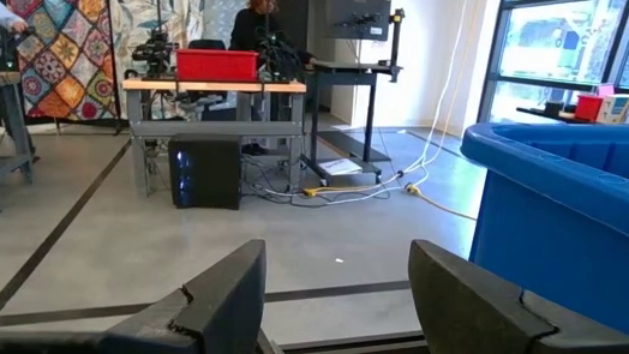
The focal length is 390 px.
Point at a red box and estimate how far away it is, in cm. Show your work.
Location: (204, 65)
Edges: (177, 65), (256, 65)
Size in pixels = 256 - 177 = 79 px
Physical size: about 53.3 cm
Distance = focal length * physical size / size in pixels = 390 * 53.3 / 79 = 263.1 cm
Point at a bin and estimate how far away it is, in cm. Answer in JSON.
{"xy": [575, 238], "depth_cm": 17.1}
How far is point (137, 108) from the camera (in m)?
2.70
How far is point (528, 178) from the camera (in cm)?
18.3
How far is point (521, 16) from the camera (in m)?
4.69
